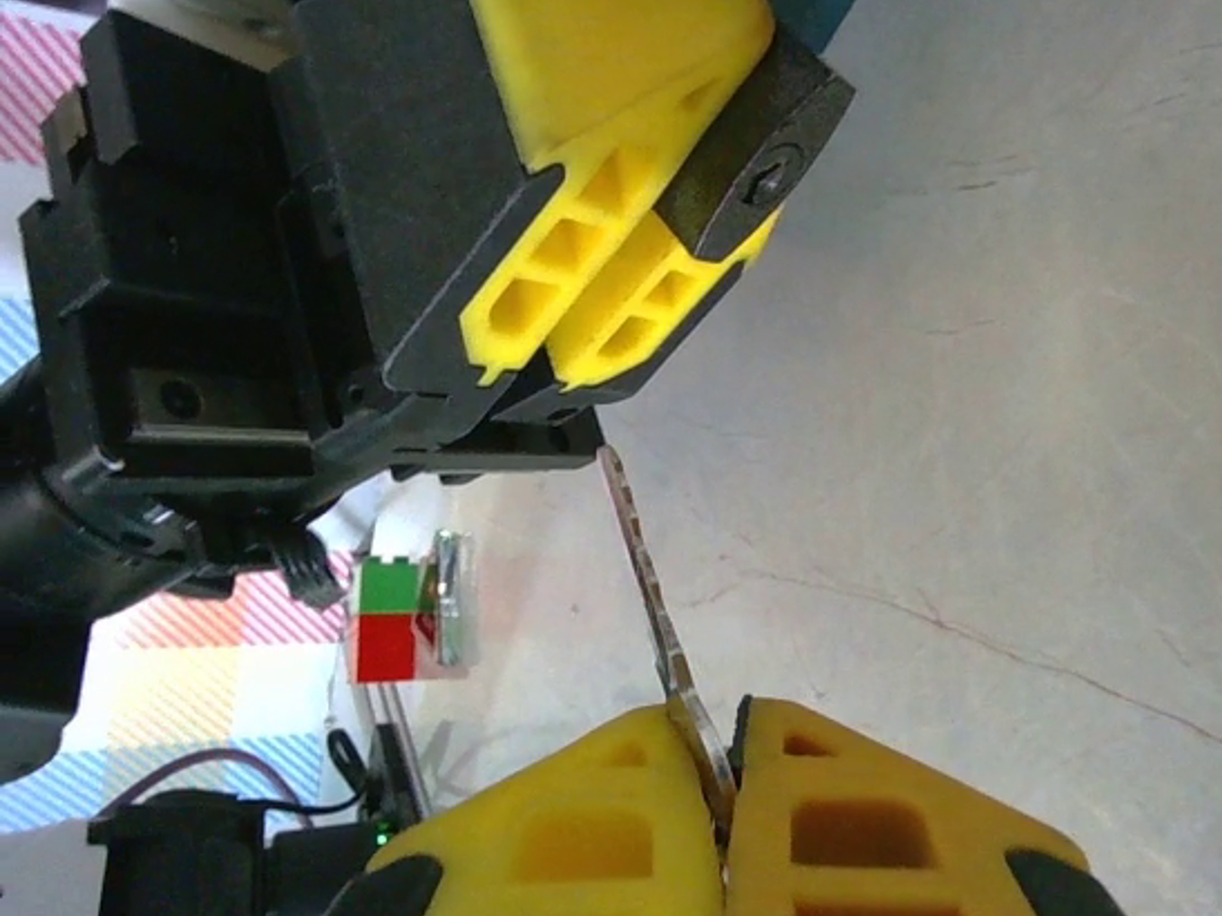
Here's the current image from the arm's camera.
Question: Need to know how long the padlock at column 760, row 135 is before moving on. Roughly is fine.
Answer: 3 centimeters

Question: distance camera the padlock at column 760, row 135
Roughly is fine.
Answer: 12 centimeters

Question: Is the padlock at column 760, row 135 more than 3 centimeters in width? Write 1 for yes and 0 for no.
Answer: 0

